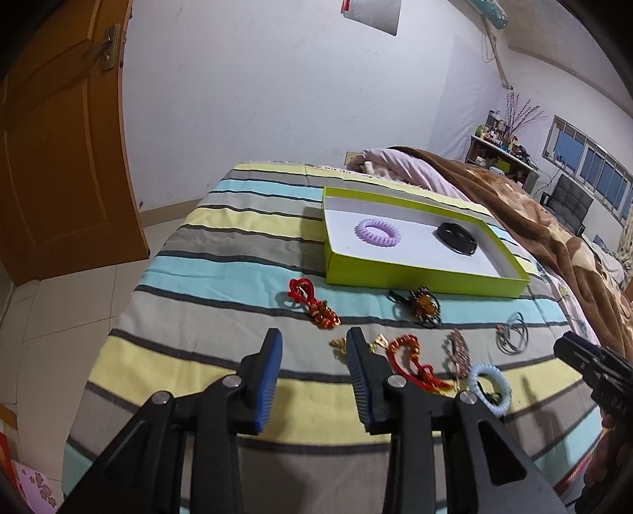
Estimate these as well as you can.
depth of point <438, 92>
~129.7 cm
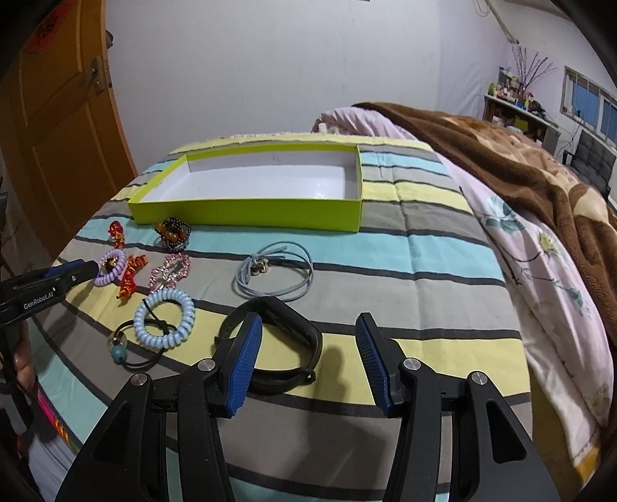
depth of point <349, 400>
~11.4 cm
